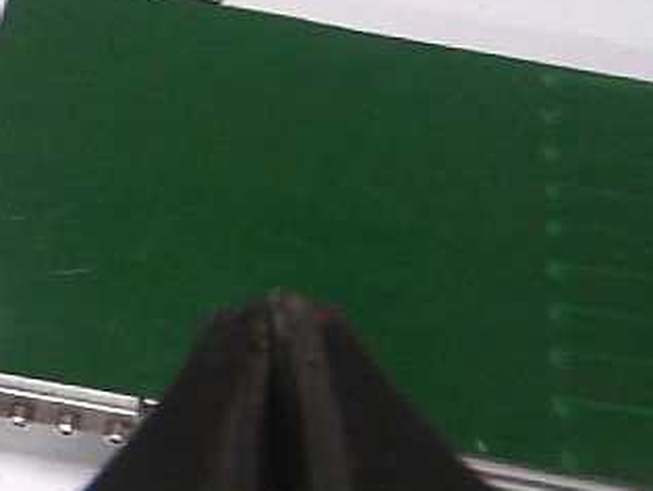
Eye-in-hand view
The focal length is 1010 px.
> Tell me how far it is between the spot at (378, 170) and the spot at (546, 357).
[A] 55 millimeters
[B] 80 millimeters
[B]
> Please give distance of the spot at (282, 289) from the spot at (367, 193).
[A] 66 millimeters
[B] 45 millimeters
[B]
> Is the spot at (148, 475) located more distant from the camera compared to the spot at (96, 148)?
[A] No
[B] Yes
[A]
